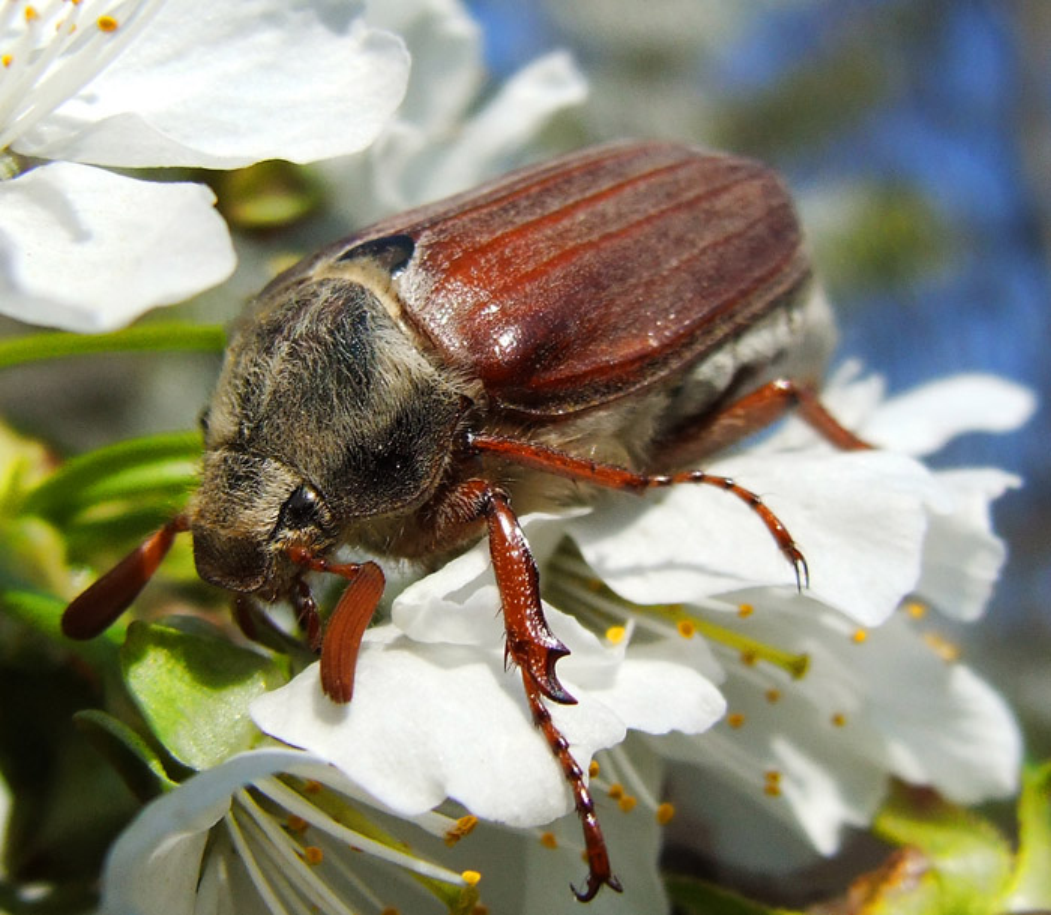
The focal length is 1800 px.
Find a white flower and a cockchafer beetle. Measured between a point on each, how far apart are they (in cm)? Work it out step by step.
White flower: at (751, 643), depth ≈ 6.1 cm
Cockchafer beetle: at (496, 389), depth ≈ 5.6 cm
Difference in the image plane ≈ 1.2 cm
Depth difference = 6.1 - 5.6 = 0.5 cm
Total distance = √(difference in the image plane² + depth difference²) = √(1.2² + 0.5²) = 1.3 cm
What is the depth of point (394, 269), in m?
0.058
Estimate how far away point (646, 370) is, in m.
0.059
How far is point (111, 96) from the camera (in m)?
0.057
